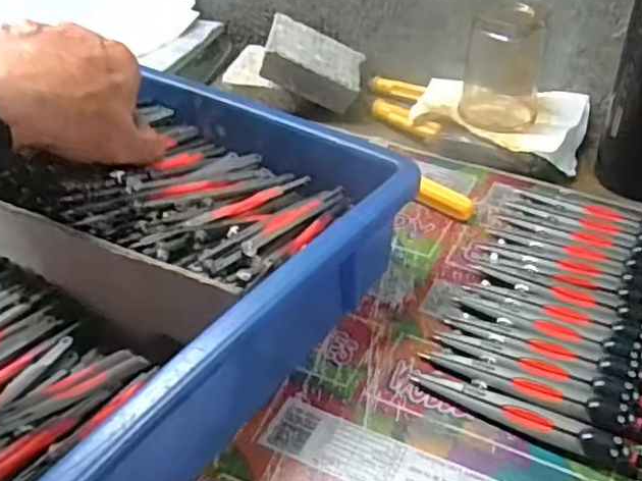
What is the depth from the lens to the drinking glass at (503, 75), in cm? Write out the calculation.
Edge pixels: (516, 2), (495, 133)
Real size across the view ≈ 9.9 cm
Size in the image = √((516 - 495)² + (133 - 2)²) = 133 px
Focal length ≈ 670 px
Distance = focal length · real size / size in the image = 670 · 9.9 / 133 = 49.9 cm
